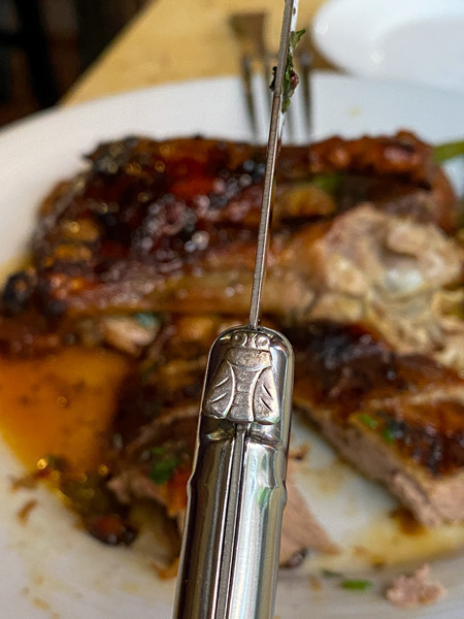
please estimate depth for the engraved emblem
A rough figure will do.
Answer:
~5 inches
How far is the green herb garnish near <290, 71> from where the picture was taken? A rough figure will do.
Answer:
~6 inches
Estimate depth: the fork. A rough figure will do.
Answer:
~15 inches
